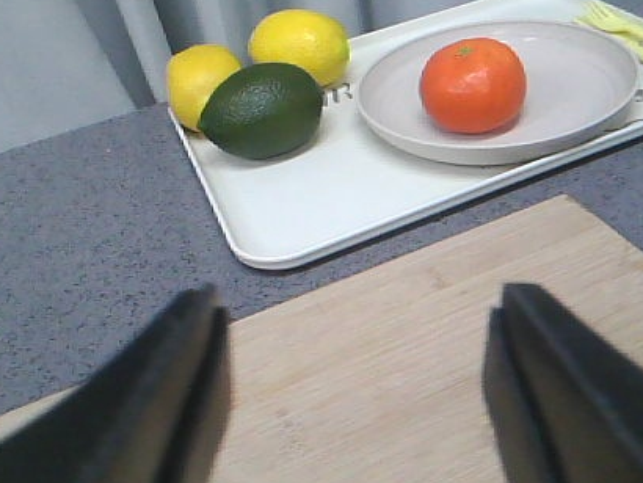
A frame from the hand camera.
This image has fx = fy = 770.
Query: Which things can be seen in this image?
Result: A white tray, a pale plate, a round orange-red item, a dark green avocado-like item, two yellow lemon-like items, part of a yellow-green utensil, a wooden board and two dark gripper fingers are visible.
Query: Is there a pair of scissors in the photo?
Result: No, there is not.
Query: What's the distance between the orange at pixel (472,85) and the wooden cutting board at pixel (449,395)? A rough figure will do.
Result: Around 220 mm
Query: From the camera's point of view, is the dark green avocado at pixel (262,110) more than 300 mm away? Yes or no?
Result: Yes
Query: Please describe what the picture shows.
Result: Beyond two blurred dark gripper fingers and a light wooden board, a white tray on a dark speckled surface holds a round orange-red item on a pale plate, alongside a dark green item and two yellow ones.
